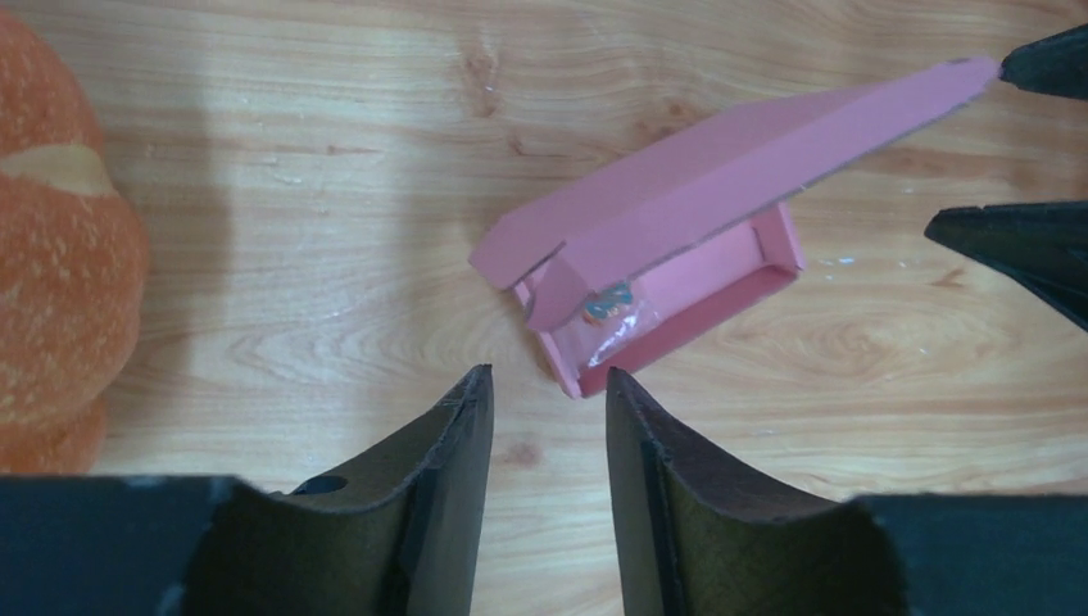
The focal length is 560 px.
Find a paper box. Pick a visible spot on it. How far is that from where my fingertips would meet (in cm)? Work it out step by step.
Where the fingertips would meet: at (548, 378), depth ≈ 14.9 cm
Paper box: at (654, 247), depth ≈ 13.7 cm
Forward = object depth - fingertip depth = 13.7 - 14.9 = -1.2 cm
Right of the fingertips ≈ 2.6 cm
Down from the fingertips ≈ -3.4 cm
Total distance = √(forward² + right² + down²) = √((-1.2)² + 2.6² + (-3.4)²) = 4.4 cm
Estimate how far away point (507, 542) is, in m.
0.268
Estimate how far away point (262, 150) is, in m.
0.217
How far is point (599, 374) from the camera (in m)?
0.261
